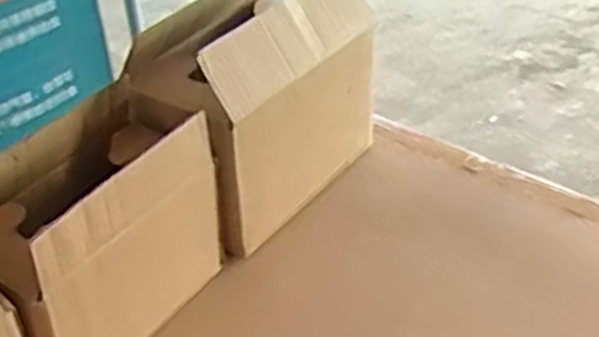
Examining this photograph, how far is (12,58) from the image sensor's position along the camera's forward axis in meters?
0.960

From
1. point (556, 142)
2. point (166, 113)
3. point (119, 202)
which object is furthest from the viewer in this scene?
point (556, 142)

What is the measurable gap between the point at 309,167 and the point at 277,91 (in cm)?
11.2

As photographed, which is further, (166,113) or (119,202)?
(166,113)

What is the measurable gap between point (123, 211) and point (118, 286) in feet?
0.224

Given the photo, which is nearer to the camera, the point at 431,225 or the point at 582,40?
the point at 431,225

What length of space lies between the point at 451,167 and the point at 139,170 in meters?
0.397

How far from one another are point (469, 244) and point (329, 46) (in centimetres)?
23.7

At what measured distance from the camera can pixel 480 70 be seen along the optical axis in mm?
2442

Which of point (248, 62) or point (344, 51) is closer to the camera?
point (248, 62)

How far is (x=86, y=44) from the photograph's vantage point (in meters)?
1.030

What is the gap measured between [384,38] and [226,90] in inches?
78.90

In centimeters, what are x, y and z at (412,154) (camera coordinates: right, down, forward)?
(12.6, -1.6, 89.1)

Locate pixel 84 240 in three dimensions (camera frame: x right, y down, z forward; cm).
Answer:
(-15.3, 5.1, 57.1)

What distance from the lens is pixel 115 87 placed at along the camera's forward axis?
0.693 meters

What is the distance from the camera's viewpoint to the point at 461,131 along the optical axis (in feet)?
7.256

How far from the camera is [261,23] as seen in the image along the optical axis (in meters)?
0.711

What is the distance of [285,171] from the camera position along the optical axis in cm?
77.0

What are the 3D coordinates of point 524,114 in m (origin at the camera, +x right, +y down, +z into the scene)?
(0.636, -0.153, 2.256)

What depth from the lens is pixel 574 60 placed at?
252.1 cm

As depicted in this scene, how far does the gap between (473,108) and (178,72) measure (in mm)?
1627

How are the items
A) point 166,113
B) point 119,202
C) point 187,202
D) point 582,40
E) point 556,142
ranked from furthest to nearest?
point 582,40 → point 556,142 → point 166,113 → point 187,202 → point 119,202

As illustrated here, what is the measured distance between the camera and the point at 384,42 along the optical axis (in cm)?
263.3
